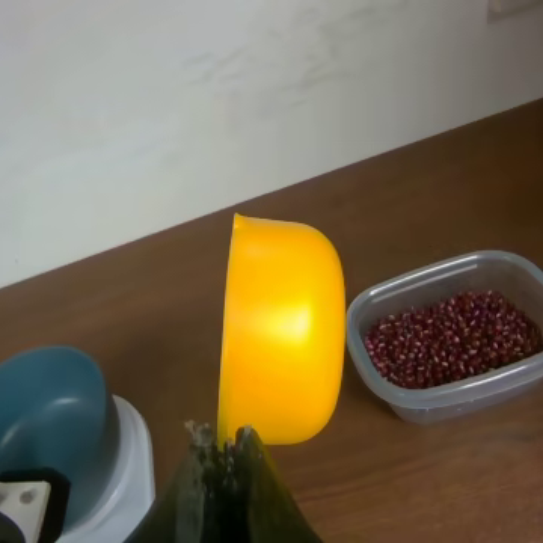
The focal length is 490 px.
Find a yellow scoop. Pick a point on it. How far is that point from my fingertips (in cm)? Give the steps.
Where the fingertips would meet: at (229, 450), depth ≈ 9.5 cm
Yellow scoop: at (284, 334), depth ≈ 10.8 cm
Ahead = object depth - fingertip depth = 10.8 - 9.5 = 1.3 cm
Right of the fingertips ≈ 1.2 cm
Down from the fingertips ≈ -2.1 cm
Total distance = sqrt(ahead^2 + right^2 + down^2) = sqrt(1.3^2 + 1.2^2 + (-2.1)^2) = 2.7 cm
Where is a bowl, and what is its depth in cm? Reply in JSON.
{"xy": [487, 270], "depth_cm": 41.4}
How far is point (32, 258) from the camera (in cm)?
70.1
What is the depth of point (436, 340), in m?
0.404
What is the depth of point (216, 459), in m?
0.080
